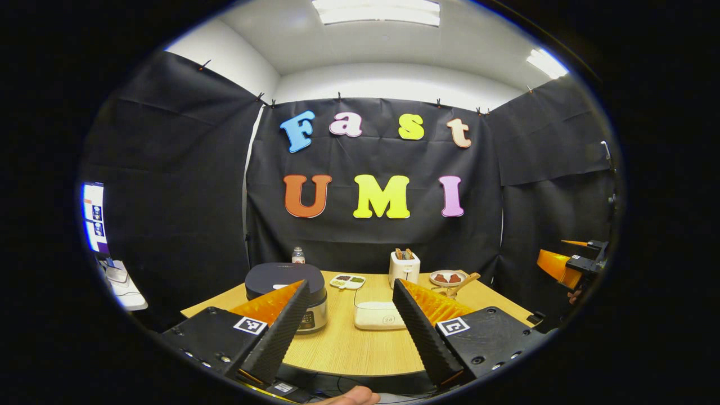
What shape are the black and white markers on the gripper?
Square
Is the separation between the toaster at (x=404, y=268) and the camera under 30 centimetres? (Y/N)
N
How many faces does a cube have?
A cube has six faces.
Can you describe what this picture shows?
A fisheye view past two gripper jaws shows a table with kitchen items on it, in front of black curtains with colourful letters on them.
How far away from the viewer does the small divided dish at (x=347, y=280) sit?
Estimated at 79.0 centimetres.
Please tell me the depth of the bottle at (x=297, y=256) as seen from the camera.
Estimated at 81.2 centimetres.
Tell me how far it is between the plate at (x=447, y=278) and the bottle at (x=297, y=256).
74.6 centimetres or so.
